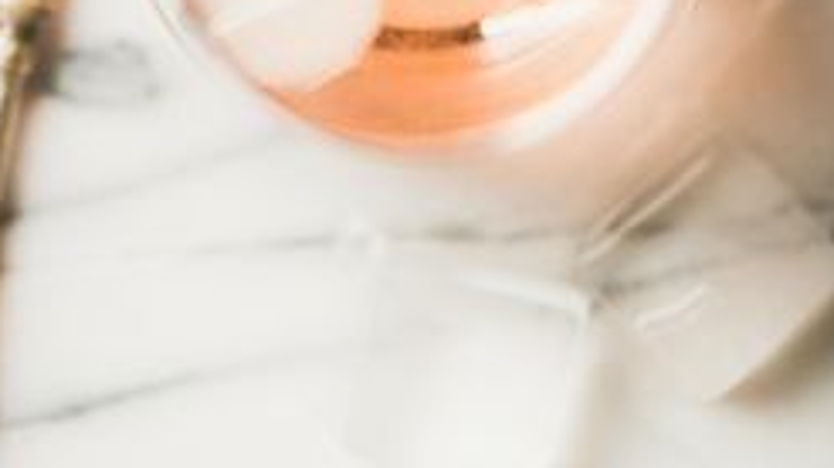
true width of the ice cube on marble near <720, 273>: 1.5 inches.
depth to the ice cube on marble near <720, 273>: 20.3 inches.
